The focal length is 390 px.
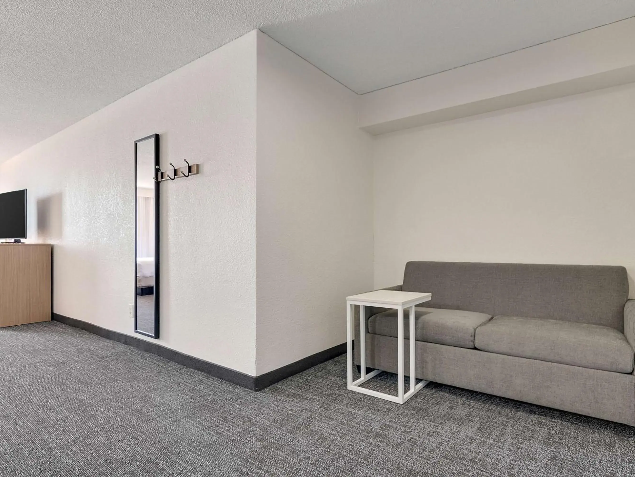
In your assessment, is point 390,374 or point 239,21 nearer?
point 239,21

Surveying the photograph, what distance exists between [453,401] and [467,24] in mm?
2402

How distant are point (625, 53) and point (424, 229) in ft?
5.98

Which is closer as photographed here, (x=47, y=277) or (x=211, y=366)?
(x=211, y=366)

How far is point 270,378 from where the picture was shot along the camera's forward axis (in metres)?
2.64

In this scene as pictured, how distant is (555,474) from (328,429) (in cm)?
100

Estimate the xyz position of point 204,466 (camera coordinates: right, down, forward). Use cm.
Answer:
(-49, 99, 167)

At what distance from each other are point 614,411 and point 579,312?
788 millimetres

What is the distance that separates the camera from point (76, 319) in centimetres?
438

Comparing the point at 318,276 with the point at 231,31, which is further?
the point at 318,276

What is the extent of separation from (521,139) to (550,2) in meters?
1.04

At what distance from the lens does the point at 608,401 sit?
202 cm

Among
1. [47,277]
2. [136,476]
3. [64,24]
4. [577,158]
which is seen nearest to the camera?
[136,476]

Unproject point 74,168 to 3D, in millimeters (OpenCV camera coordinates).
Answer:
(-2835, -811, 4405)

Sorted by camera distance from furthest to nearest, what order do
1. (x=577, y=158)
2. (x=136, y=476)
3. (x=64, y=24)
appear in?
1. (x=577, y=158)
2. (x=64, y=24)
3. (x=136, y=476)

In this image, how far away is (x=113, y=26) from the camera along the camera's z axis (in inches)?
97.2

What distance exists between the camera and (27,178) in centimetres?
549

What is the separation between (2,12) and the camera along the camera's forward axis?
2280 mm

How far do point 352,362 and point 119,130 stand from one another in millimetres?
3083

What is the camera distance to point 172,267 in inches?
124

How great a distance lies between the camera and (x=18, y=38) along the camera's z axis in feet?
8.46

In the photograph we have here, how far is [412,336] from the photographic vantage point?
2.51 m

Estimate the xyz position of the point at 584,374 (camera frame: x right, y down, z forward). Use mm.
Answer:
(1399, 714, 2093)
